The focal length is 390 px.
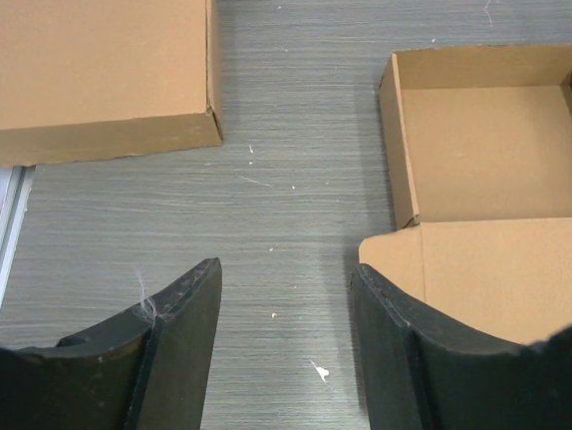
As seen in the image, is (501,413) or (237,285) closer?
(501,413)

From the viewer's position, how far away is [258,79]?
47.4cm

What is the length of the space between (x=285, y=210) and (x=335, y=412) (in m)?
0.20

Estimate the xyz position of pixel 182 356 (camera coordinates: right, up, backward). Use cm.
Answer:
(-2.6, -3.5, -9.7)

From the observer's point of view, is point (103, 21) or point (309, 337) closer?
point (309, 337)

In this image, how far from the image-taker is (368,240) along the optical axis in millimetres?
353

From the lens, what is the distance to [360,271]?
0.436 ft

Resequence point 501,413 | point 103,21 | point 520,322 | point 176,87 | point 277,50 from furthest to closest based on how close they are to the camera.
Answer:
point 277,50, point 103,21, point 176,87, point 520,322, point 501,413

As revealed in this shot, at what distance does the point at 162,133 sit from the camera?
1.346ft

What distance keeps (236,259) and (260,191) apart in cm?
7.9

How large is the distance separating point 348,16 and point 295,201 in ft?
0.87

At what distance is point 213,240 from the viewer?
406 mm

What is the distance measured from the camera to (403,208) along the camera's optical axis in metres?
0.38

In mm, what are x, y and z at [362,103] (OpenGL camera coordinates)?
(89, 131, -459)

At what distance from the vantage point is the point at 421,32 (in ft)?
1.62

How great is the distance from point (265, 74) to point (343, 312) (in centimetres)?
29.5

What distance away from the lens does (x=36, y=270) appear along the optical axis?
15.78 inches

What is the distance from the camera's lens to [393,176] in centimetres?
40.8

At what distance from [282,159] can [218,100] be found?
0.10 metres

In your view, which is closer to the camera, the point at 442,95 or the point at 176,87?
the point at 176,87

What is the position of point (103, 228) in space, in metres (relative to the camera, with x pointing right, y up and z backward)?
(-0.194, -0.015, -0.414)

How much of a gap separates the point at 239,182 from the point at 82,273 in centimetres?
18.8

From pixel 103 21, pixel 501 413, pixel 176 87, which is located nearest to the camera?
pixel 501 413
